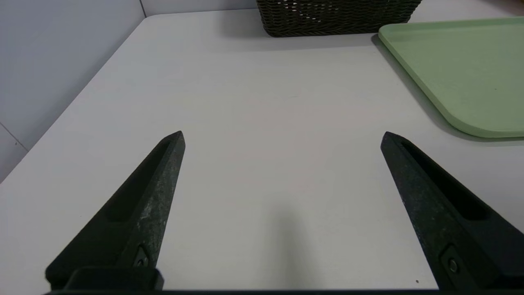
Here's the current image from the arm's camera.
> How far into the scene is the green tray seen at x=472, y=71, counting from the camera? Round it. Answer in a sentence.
Looking through the camera, the green tray seen at x=472, y=71 is about 0.33 metres away.
